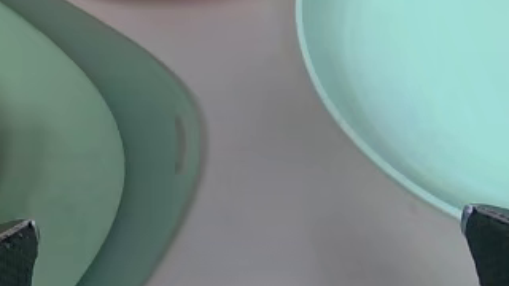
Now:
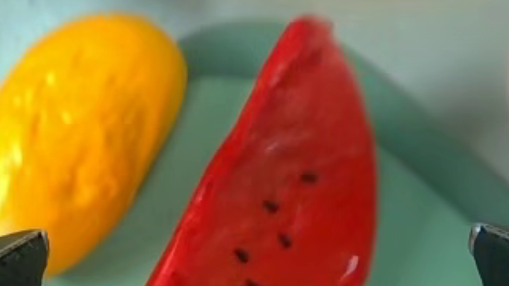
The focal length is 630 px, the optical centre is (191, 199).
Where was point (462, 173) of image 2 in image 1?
out of view
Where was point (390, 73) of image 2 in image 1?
out of view
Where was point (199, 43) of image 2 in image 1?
out of view
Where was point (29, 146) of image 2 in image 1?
out of view
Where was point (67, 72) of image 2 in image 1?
out of view
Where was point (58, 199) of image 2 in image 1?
out of view
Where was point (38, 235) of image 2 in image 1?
on the gripper
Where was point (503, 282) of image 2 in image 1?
on the gripper
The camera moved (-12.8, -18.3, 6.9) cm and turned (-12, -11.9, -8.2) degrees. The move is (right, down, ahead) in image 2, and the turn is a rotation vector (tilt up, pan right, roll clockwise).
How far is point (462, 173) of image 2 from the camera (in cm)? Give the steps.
Same point in image 1: out of view, so can't triangulate
Estimated depth ~ 21.6 cm
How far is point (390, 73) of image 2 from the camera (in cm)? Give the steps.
Same point in image 1: out of view, so can't triangulate
Estimated depth ~ 23.5 cm
